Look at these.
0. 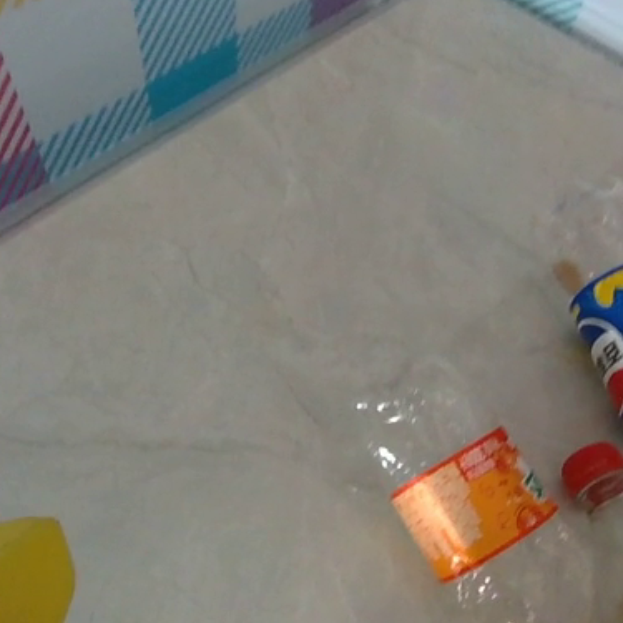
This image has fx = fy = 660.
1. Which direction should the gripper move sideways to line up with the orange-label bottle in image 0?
Right.
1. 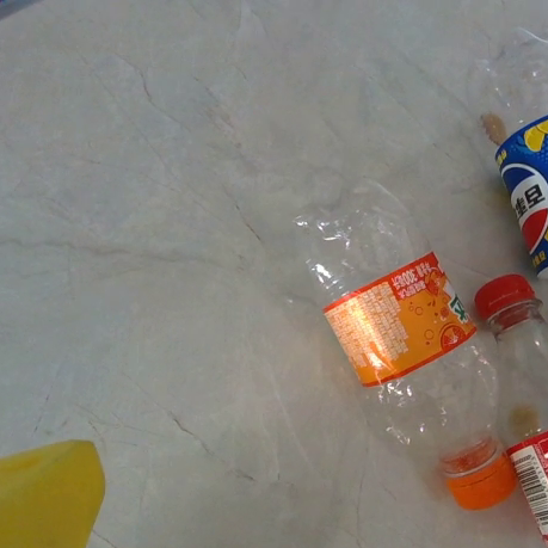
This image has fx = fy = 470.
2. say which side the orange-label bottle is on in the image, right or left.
Right.
